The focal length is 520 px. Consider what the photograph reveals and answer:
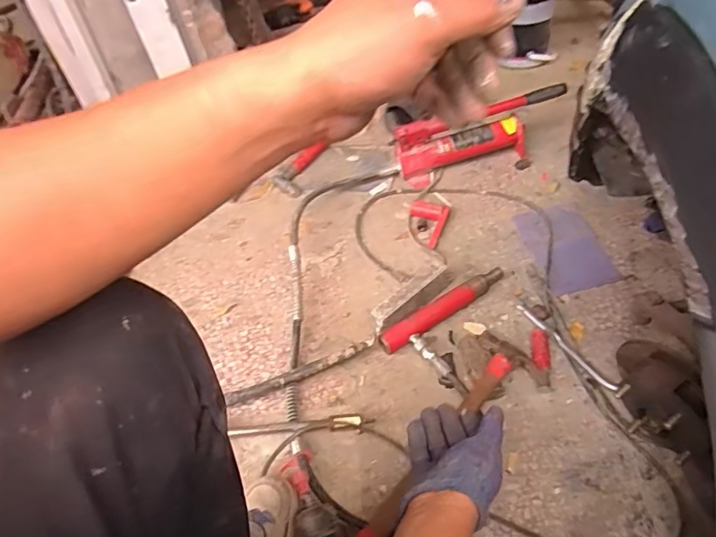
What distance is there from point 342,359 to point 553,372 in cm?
35.4

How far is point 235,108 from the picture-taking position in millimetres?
291

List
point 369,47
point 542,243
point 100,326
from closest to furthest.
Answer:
point 369,47
point 100,326
point 542,243

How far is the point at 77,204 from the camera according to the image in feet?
0.936

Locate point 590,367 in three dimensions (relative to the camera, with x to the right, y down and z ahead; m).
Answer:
(0.384, 0.163, 0.816)

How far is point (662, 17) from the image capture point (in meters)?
0.426

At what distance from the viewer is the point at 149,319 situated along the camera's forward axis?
0.379 meters

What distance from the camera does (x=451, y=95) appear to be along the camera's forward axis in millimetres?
354

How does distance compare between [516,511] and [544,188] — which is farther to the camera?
[544,188]

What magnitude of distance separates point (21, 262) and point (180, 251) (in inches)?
35.68

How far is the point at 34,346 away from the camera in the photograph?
0.354 meters

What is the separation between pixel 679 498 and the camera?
662mm

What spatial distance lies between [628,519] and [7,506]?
27.54 inches

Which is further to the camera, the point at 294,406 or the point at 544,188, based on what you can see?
the point at 544,188

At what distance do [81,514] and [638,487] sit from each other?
0.689 m

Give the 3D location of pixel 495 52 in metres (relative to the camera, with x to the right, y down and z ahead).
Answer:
(0.087, -0.134, 0.332)

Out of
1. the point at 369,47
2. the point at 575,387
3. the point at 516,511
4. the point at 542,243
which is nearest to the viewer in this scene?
the point at 369,47

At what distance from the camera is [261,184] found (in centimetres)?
124.4

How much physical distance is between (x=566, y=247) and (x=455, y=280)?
0.785ft

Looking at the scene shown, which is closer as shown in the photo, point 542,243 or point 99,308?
point 99,308

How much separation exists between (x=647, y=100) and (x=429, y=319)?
547 mm

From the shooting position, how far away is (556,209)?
1089mm

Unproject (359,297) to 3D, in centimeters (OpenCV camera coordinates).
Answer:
(0.6, 5.8, 99.0)
